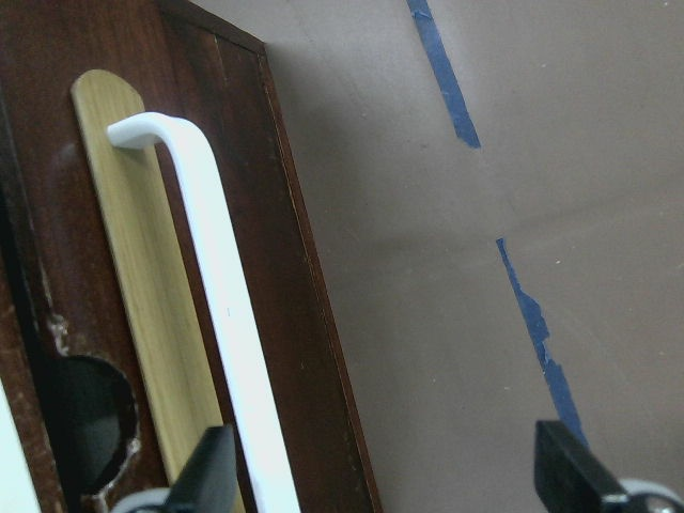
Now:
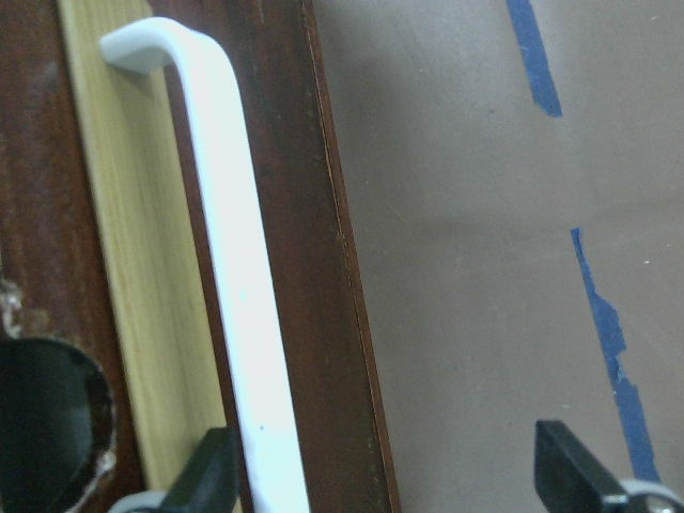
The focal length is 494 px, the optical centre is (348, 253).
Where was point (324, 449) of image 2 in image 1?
[305, 441]
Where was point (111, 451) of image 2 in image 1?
[137, 438]
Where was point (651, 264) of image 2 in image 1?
[561, 263]
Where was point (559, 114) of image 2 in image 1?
[478, 146]
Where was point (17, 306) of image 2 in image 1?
[64, 332]
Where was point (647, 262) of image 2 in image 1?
[558, 262]
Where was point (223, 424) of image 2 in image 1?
[219, 417]
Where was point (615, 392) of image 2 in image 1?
[544, 372]
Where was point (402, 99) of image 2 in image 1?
[350, 139]
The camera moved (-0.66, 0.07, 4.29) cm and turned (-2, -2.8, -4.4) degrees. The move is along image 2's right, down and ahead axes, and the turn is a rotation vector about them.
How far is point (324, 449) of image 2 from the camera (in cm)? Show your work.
Same point in image 1: (305, 441)
Lens distortion: small
Without the rotation = (305, 441) rotated by (2, 2.8, 4.4) degrees = (316, 418)
Shift in y = 418 - 449 = -31 px
Pixels from centre = 418 - 253 = 165 px
Depth = (focal length * move down - pixels from centre * move ahead) / shift = (494 * 0.07 - 165 * 4.29) / (-31) = (34.58 - 707.85) / (-31) = -673.27 / (-31) = 21.7 cm
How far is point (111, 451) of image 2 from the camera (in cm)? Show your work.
Same point in image 1: (137, 438)
Lens distortion: small
Without the rotation = (137, 438) rotated by (2, 2.8, 4.4) degrees = (155, 400)
Shift in y = 400 - 451 = -51 px
Pixels from centre = 400 - 253 = 147 px
Depth = (focal length * move down - pixels from centre * move ahead) / shift = (494 * 0.07 - 147 * 4.29) / (-51) = (34.58 - 630.63) / (-51) = -596.05 / (-51) = 11.7 cm
